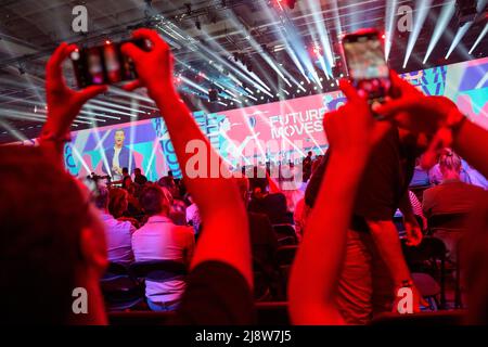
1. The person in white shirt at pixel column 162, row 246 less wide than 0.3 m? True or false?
False
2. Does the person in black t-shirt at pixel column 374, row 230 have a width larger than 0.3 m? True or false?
True
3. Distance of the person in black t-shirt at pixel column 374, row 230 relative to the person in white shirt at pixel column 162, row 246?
1.81 m
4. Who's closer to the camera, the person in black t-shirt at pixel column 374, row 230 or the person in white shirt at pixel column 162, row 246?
The person in black t-shirt
